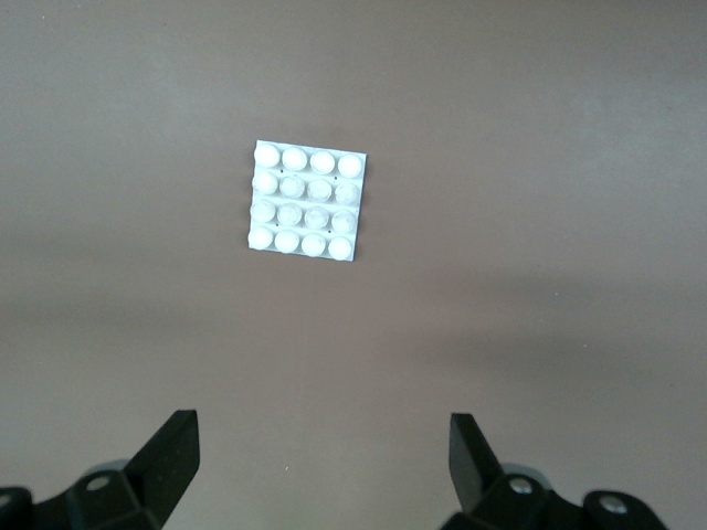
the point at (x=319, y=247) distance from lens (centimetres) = 51
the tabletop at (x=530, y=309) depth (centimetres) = 53
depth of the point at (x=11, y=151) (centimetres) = 51
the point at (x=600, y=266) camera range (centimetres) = 51
